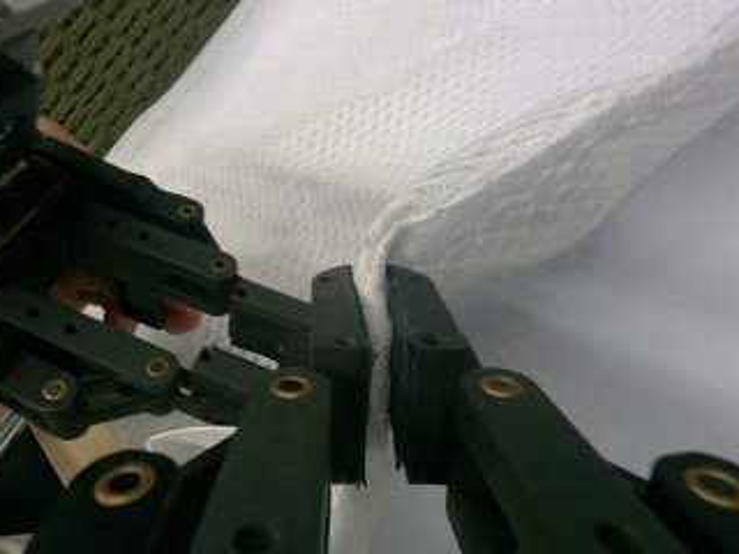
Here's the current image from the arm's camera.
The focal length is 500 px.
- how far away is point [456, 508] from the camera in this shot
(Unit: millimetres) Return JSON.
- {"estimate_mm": 72}
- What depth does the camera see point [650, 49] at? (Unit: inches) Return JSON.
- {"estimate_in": 8.3}
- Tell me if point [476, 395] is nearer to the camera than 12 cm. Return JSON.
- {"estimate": true}
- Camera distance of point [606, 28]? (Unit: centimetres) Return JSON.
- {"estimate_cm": 22.4}
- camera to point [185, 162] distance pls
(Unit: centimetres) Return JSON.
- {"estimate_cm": 31.0}
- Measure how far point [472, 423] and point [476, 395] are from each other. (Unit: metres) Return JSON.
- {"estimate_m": 0.004}
